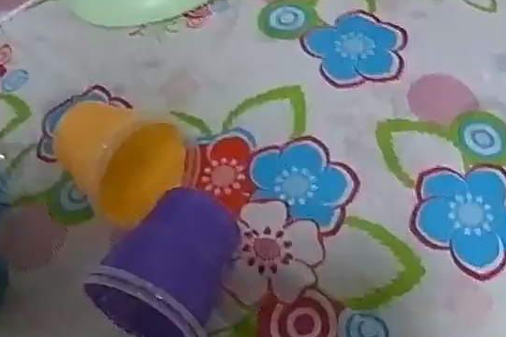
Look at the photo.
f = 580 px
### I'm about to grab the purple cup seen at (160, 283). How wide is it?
Somewhere near 59mm.

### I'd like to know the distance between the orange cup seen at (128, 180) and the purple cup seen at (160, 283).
Just about 119mm.

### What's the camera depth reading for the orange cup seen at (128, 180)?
About 368mm from the camera.

